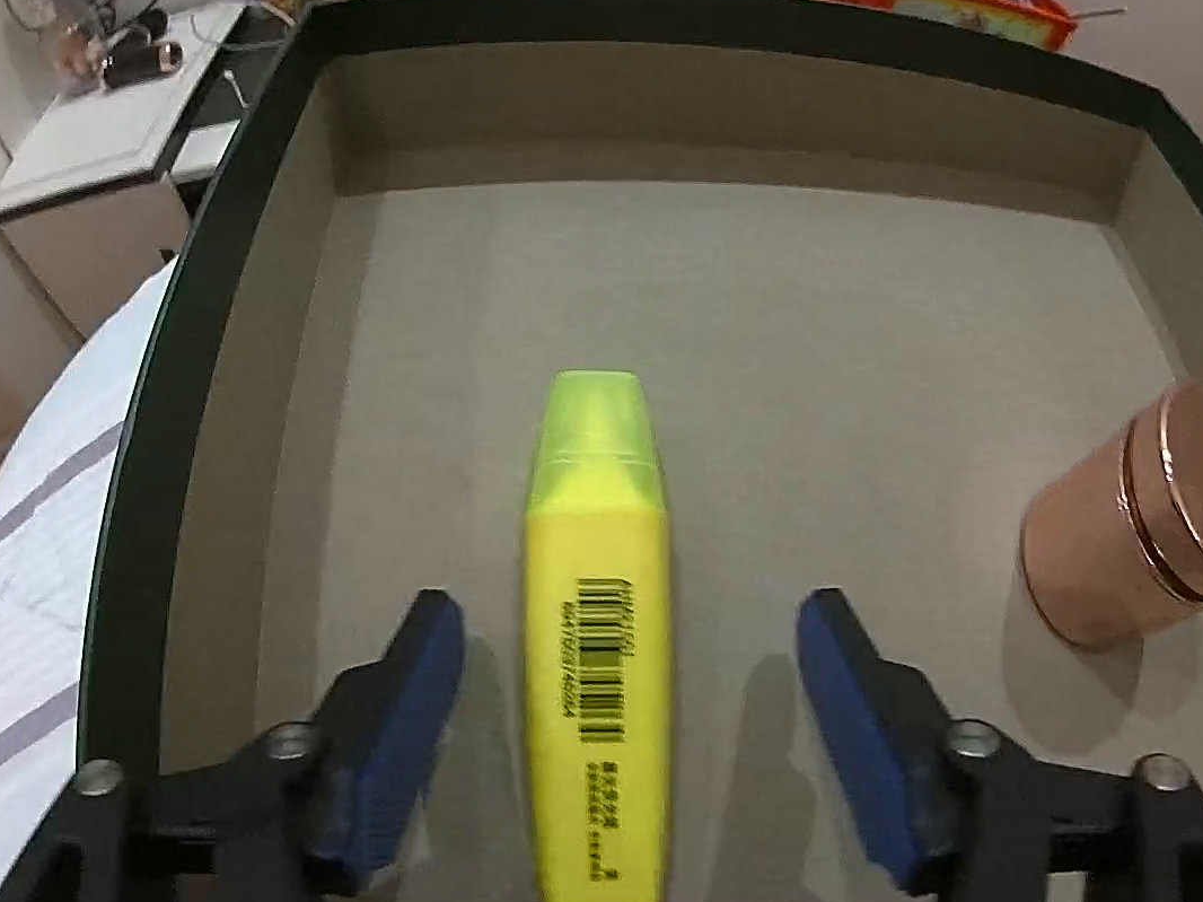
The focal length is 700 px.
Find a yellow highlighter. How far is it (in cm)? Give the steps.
Location: (598, 539)
Endpoints: (525, 642), (669, 641)
Size in pixels = √((669 − 525)² + (642 − 641)²) = 144 px
True size ≈ 2.5 cm
Depth = focal length × true size / size in pixels = 700 × 2.5 / 144 = 12.2 cm
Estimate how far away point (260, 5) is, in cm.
76.8
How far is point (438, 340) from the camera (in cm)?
16.3
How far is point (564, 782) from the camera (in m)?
0.11
